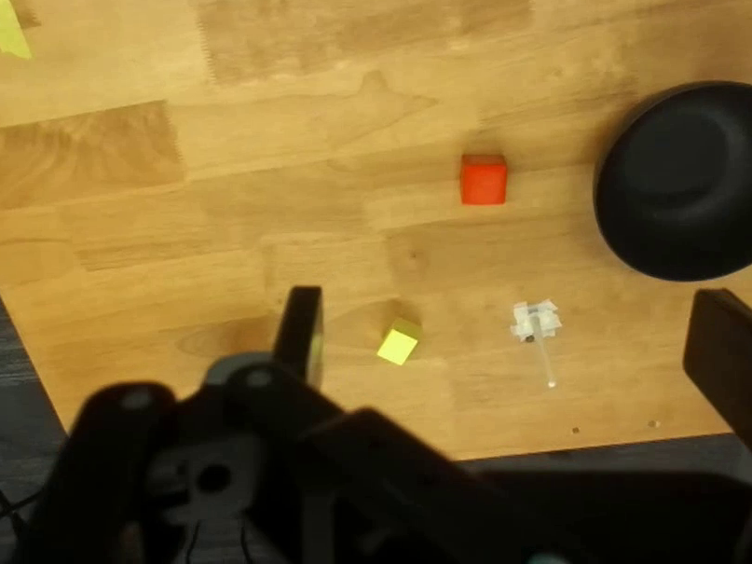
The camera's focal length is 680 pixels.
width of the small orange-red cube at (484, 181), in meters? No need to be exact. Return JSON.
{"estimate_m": 0.04}
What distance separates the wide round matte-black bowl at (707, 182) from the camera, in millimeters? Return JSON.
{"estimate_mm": 604}
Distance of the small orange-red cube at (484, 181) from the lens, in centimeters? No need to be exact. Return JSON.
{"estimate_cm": 58}
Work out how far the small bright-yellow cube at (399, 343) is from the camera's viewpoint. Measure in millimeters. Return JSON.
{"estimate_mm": 667}
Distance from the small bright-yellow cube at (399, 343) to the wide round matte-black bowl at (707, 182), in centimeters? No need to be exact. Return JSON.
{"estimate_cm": 32}
